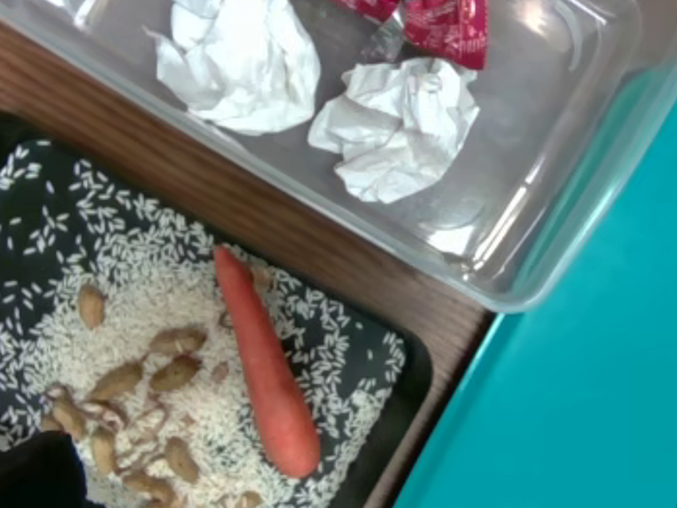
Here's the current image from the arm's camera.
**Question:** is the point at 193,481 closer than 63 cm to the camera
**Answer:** Yep.

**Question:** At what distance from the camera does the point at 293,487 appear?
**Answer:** 36 cm.

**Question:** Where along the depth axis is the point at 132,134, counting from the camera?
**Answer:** 36 cm.

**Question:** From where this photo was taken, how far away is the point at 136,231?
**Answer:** 36 cm.

